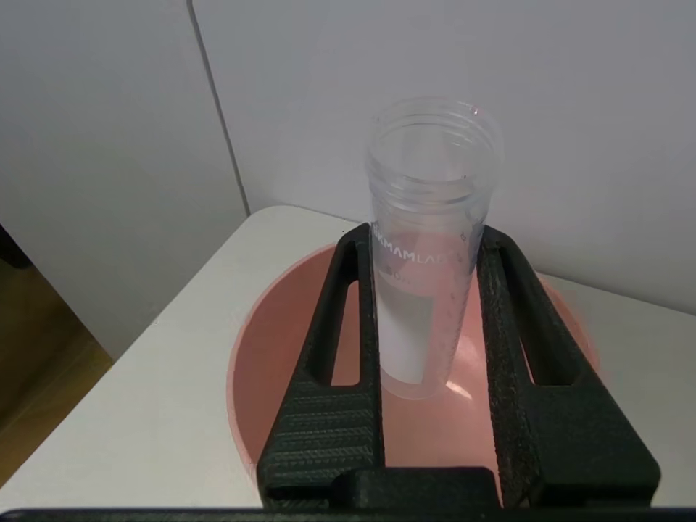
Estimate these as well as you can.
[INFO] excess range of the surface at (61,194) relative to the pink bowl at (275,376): 26.8 cm
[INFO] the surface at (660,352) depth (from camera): 26.7 cm
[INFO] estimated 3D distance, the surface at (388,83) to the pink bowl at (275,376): 17.0 cm
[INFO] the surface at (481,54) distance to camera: 23.1 cm
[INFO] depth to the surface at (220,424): 26.5 cm
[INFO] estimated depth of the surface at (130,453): 25.8 cm
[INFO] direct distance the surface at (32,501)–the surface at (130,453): 4.7 cm
